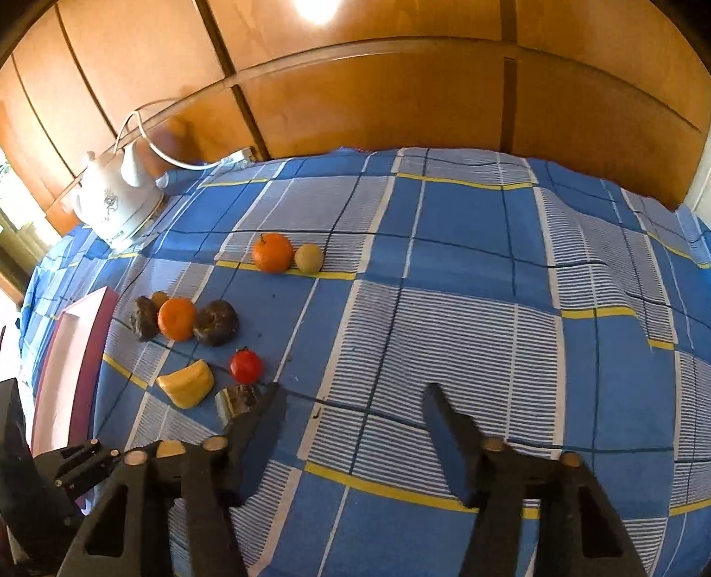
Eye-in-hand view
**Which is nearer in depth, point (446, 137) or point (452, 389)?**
Point (452, 389), I think.

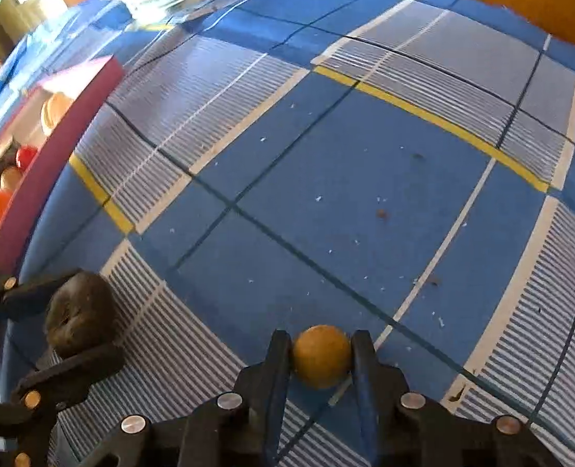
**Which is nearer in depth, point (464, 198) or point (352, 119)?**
Point (464, 198), I think.

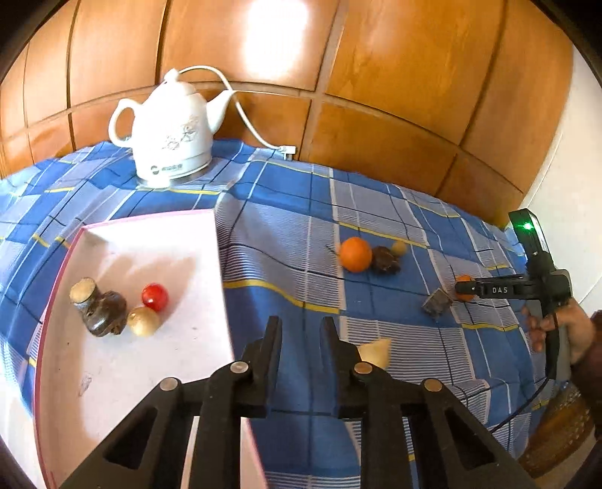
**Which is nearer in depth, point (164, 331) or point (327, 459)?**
Point (327, 459), I think.

